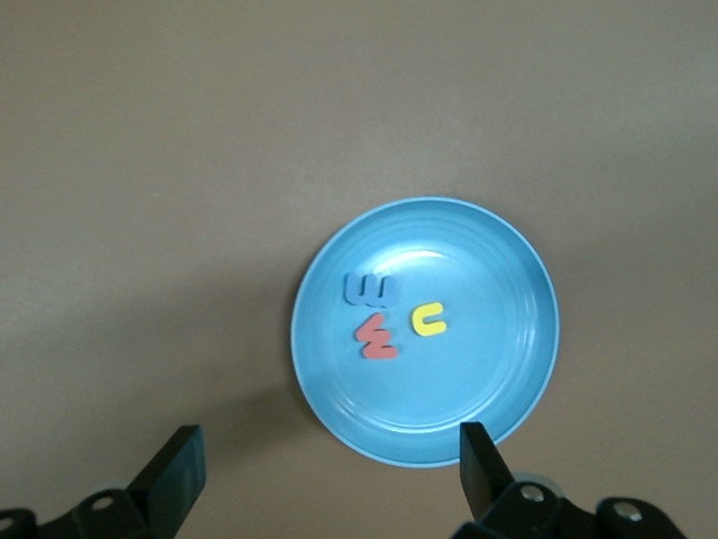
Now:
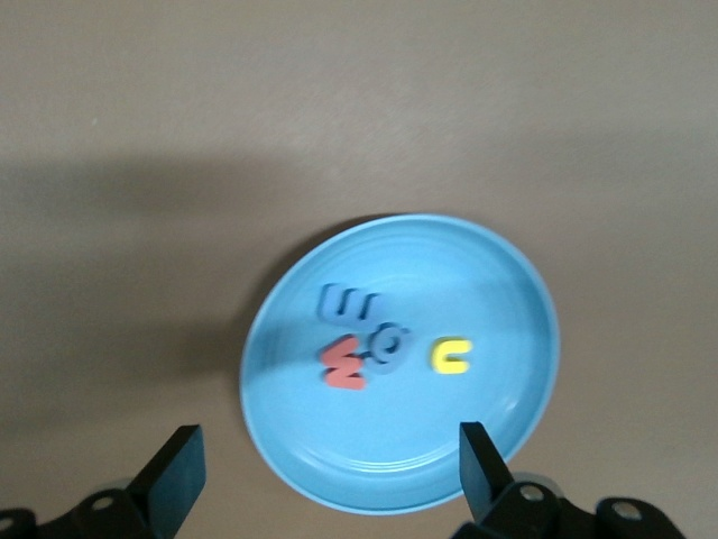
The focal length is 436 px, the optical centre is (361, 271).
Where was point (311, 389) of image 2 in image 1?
[354, 364]
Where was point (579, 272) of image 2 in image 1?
[559, 221]
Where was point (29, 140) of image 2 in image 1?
[114, 217]
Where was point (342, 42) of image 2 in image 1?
[316, 92]
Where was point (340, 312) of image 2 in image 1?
[362, 295]
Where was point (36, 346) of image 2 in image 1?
[139, 370]
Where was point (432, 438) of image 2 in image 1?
[470, 392]
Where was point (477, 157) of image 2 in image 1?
[442, 149]
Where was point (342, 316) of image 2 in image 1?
[365, 298]
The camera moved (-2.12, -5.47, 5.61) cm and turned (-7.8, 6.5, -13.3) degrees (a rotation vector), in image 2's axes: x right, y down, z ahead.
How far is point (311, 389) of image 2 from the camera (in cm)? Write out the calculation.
Match in image 1: (354, 364)
Lens distortion: small
With the camera's turn undone = (354, 364) rotated by (7.8, -6.5, 13.3) degrees = (291, 295)
Shift in y = 295 - 389 = -94 px
Pixels from centre = 295 - 271 = 24 px
Depth = (focal length * move down - pixels from centre * move ahead) / shift = (436 * (-5.47) - 24 * 5.61) / (-94) = (-2384.92 - 134.64) / (-94) = -2519.56 / (-94) = 26.8 cm
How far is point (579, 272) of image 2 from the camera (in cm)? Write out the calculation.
Match in image 1: (559, 221)
Lens distortion: small
With the camera's turn undone = (559, 221) rotated by (7.8, -6.5, 13.3) degrees = (518, 204)
Shift in y = 204 - 272 = -68 px
Pixels from centre = 204 - 271 = -67 px
Depth = (focal length * move down - pixels from centre * move ahead) / shift = (436 * (-5.47) - (-67) * 5.61) / (-68) = (-2384.92 - (-375.87)) / (-68) = -2009.05 / (-68) = 29.5 cm
